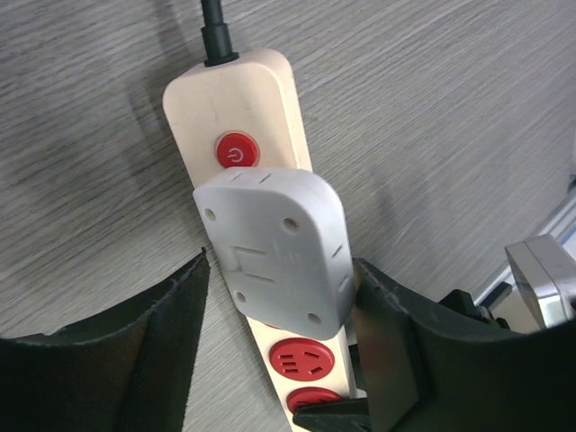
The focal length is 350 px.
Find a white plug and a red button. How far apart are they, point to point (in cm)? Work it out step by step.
White plug: pixel (274, 222), depth ~ 11.1 cm
Red button: pixel (237, 148), depth ~ 12.6 cm
Offset across the image ~ 3.0 cm
Depth offset = 12.6 - 11.1 = 1.5 cm
Straight-line distance = sqrt(offset across the image**2 + depth offset**2) = sqrt(3.0**2 + 1.5**2) = 3.4 cm
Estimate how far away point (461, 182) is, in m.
0.299
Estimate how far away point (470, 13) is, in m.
0.236
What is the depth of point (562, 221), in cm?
47.1
